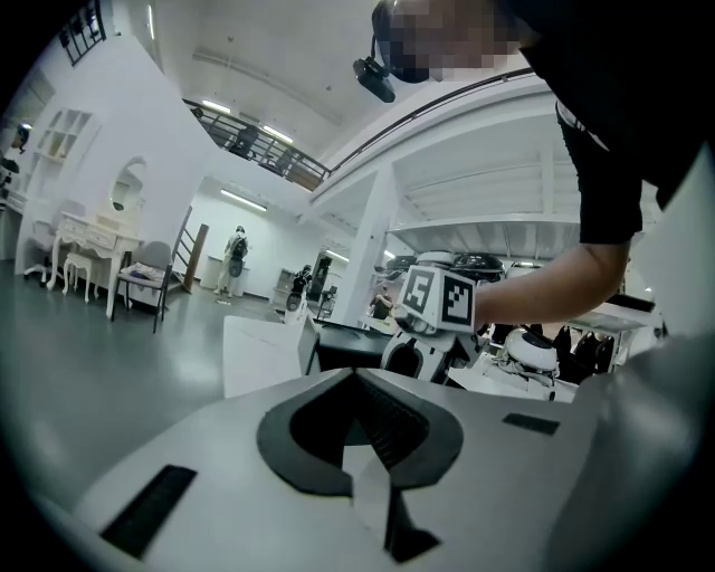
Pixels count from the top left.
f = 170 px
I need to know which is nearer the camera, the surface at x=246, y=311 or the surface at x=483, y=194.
The surface at x=483, y=194.
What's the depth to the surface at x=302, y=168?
3.55 m.
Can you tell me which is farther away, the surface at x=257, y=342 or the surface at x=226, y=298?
The surface at x=226, y=298.
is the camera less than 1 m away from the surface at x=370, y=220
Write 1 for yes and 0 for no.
0
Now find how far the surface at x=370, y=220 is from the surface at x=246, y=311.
2.89 m.
